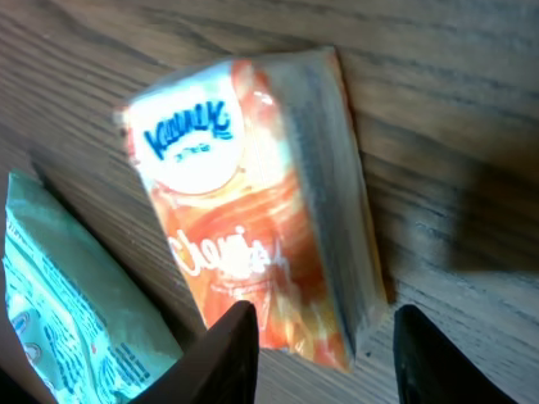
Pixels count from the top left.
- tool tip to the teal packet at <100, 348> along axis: 4.7 centimetres
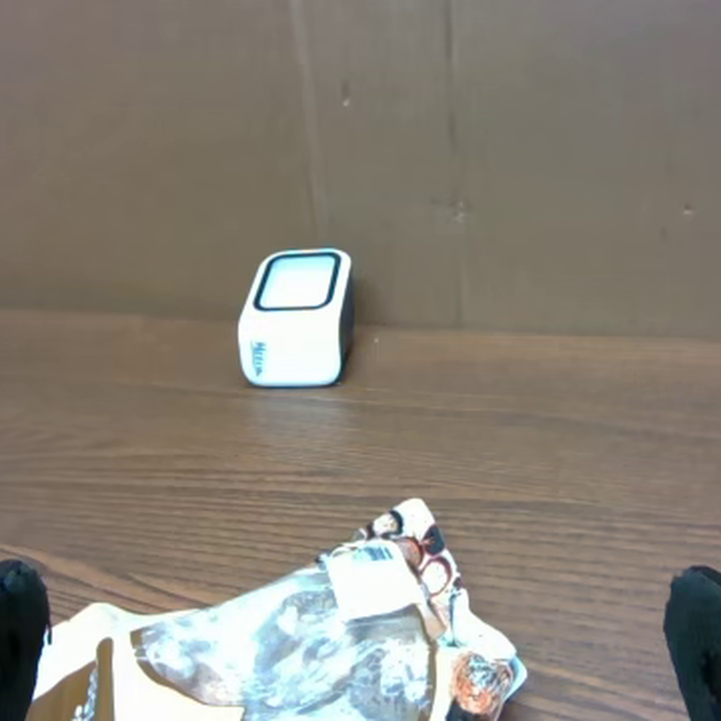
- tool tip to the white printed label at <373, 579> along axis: 16.6 centimetres
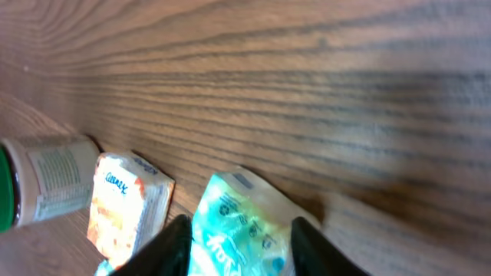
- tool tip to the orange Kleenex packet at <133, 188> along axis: 5.4 centimetres
